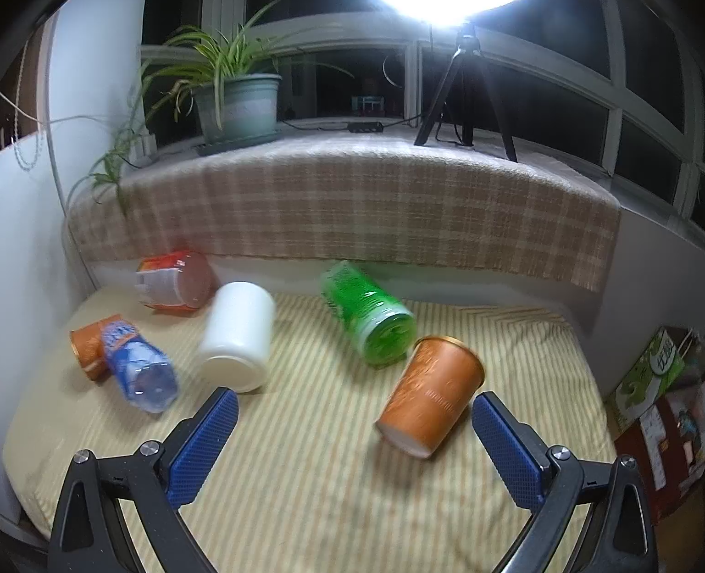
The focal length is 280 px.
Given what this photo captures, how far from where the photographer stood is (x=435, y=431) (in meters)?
0.179

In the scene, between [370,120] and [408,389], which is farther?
[370,120]

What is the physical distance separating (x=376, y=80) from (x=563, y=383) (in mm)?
1081

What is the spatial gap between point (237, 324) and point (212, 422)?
17.2 centimetres

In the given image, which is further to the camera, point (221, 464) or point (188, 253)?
point (188, 253)

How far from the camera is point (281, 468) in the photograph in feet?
0.640

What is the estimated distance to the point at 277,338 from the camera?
320mm

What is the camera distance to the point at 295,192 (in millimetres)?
299

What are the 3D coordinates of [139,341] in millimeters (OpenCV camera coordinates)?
(-228, 54, 234)

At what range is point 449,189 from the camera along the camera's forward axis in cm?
27.5

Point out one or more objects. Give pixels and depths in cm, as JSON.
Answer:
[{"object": "orange paper cup", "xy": [431, 395], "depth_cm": 19.2}, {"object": "plaid-covered sill", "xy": [351, 209], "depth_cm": 30.5}, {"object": "potted plant", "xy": [236, 103], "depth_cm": 33.0}]

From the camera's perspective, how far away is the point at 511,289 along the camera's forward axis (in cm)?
34.2

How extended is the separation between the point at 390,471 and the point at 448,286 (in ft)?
0.781

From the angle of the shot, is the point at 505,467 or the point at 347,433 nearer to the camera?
the point at 505,467

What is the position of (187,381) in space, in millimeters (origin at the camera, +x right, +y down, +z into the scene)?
(-185, 104, 262)

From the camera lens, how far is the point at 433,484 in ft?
0.592

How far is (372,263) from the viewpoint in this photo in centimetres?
34.4

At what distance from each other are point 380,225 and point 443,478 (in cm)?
26.4
